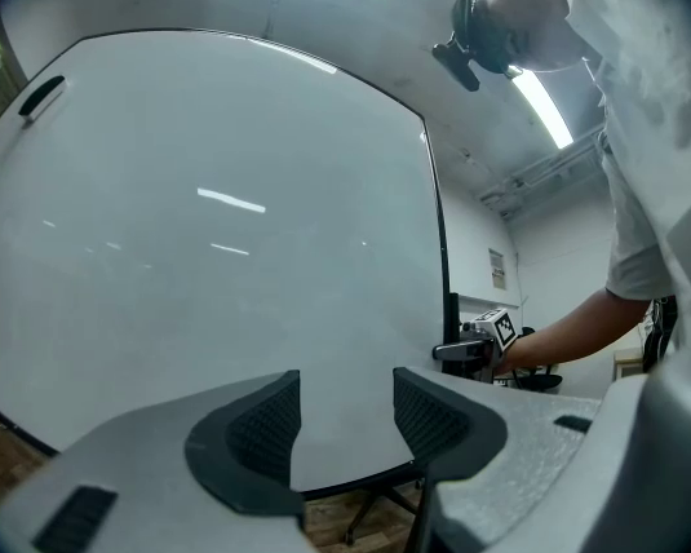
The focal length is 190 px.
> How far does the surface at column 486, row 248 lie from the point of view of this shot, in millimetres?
2402 mm
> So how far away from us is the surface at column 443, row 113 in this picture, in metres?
1.695 m
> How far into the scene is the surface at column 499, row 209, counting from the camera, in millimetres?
2770 mm
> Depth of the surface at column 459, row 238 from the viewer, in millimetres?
2168 mm
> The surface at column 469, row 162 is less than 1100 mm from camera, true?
no
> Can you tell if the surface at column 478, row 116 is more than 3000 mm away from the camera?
no
